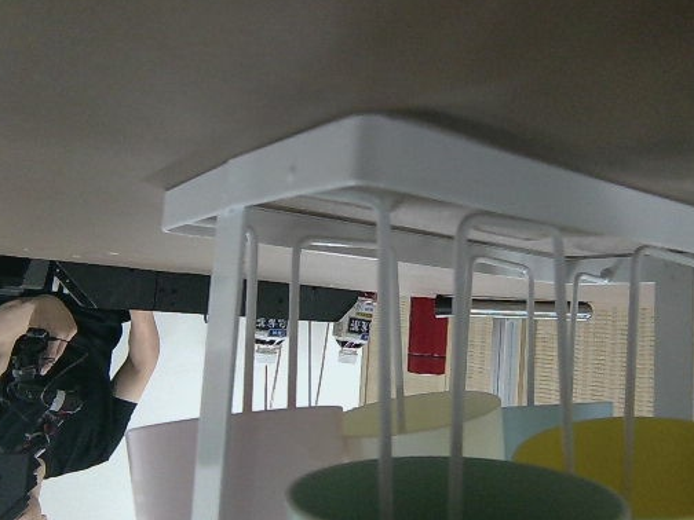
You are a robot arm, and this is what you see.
Which has the larger depth value, the spot at pixel column 519, row 498 or the spot at pixel column 610, row 55? -> I'd go with the spot at pixel column 519, row 498.
